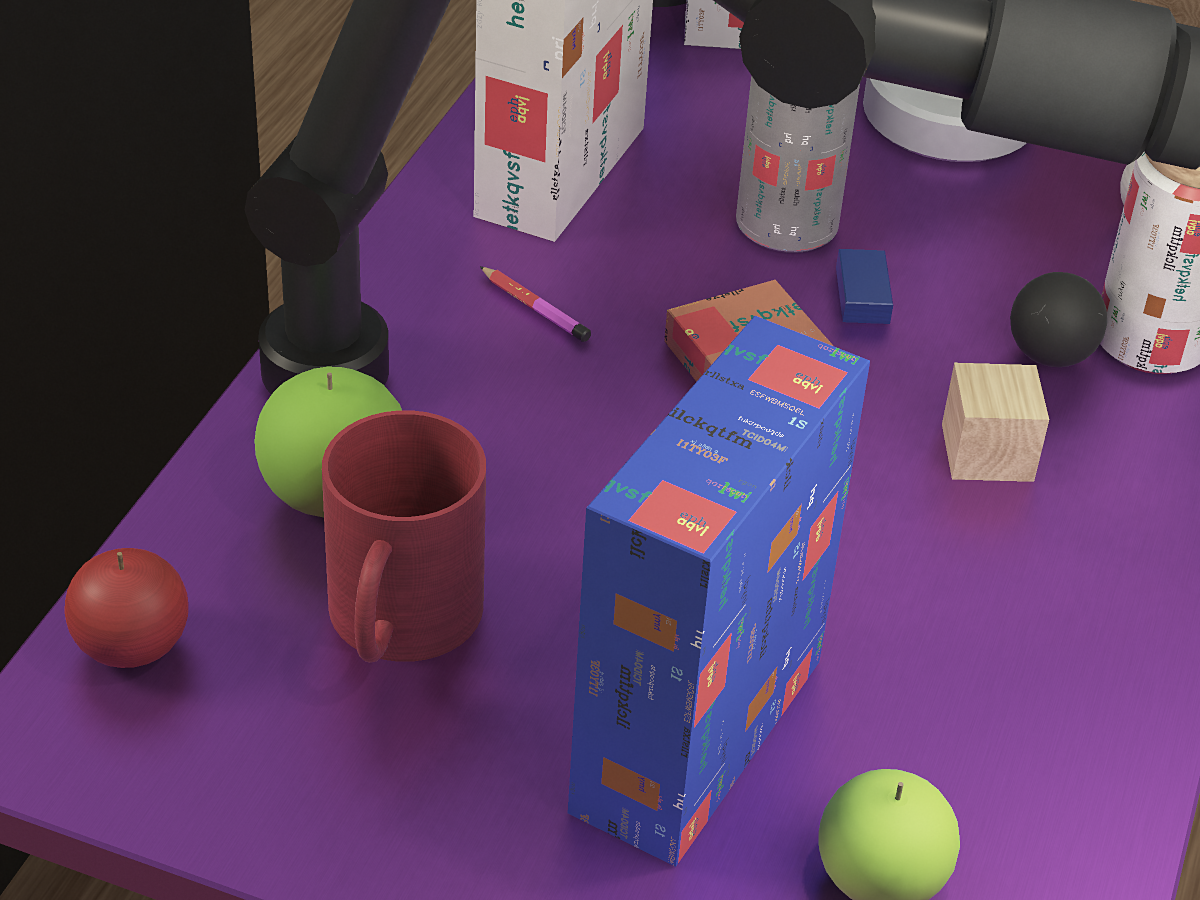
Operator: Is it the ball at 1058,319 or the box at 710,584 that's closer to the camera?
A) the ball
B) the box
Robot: B
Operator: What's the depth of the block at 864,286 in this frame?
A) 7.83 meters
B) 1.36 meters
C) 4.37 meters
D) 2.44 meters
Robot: B
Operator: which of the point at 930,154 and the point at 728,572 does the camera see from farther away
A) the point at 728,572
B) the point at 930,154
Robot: B
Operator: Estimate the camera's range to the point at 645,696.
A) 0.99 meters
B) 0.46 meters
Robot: A
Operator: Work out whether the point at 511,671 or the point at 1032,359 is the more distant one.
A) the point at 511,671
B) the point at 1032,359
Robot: B
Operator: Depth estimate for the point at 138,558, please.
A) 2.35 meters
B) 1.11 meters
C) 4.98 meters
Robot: B
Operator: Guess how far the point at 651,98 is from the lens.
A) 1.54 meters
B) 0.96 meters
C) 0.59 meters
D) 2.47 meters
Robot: A
